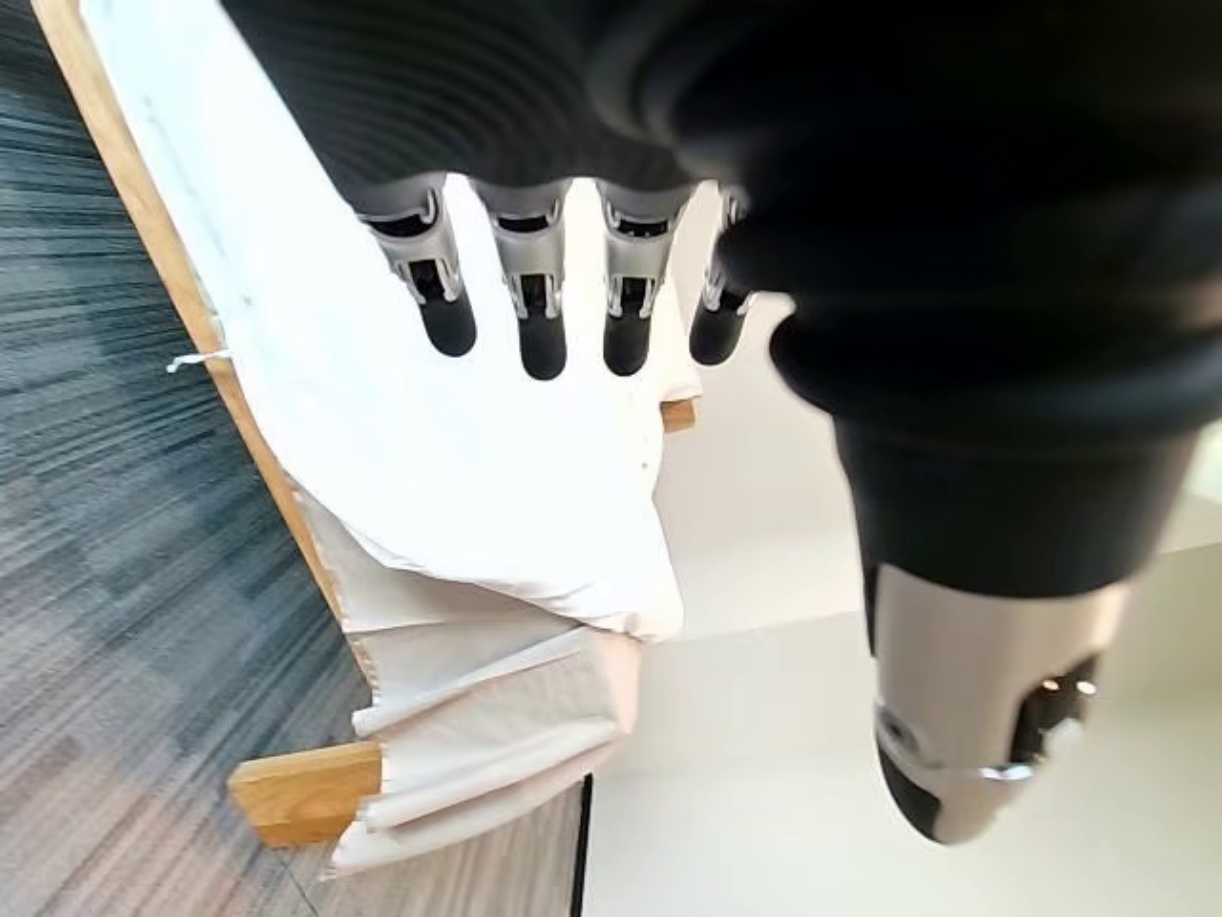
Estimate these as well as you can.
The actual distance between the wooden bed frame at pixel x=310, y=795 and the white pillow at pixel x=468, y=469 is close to 0.524 m.
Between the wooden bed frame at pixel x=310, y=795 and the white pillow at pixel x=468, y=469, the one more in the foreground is the white pillow.
